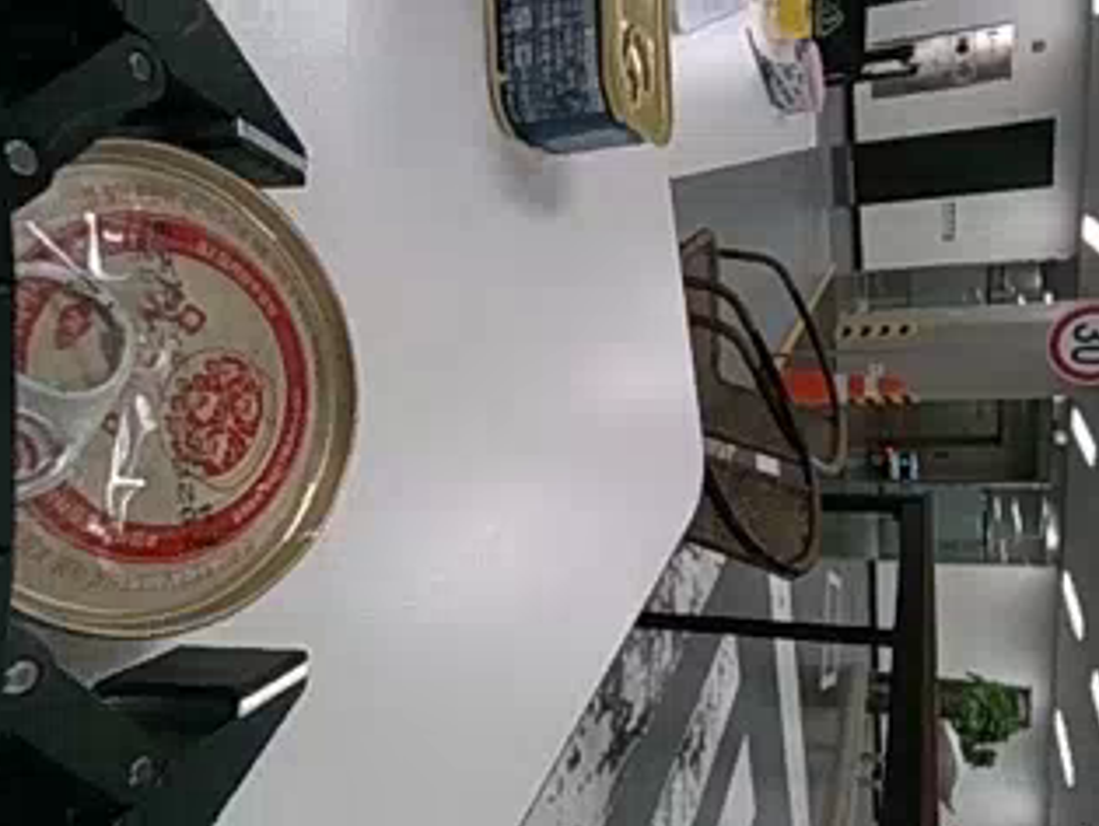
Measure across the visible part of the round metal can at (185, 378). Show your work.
Actual size ~ 7.7 cm
Opposite edges: (185, 152), (185, 628)
Apparent size = 628 - 152 = 476 px
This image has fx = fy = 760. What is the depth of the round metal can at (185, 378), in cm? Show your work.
Distance = focal length * actual size / apparent size = 760 * 7.7 / 476 = 12.3 cm
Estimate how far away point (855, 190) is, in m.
8.410
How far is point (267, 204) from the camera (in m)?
0.137
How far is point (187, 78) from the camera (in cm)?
11.8
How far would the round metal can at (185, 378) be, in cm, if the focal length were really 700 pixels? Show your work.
Distance = focal length * actual size / apparent size = 700 * 7.7 / 476 = 11.3 cm
